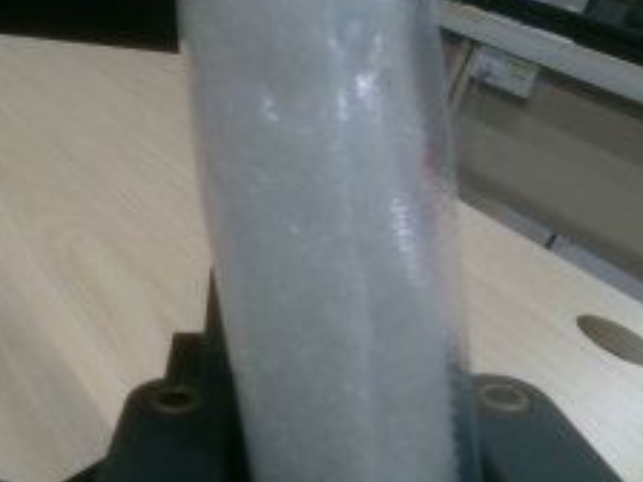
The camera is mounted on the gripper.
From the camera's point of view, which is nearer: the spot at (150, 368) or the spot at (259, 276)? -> The spot at (259, 276).
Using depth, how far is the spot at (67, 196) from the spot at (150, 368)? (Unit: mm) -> 148 millimetres.
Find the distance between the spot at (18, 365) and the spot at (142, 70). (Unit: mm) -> 466 millimetres.
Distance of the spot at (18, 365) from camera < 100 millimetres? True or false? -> False.
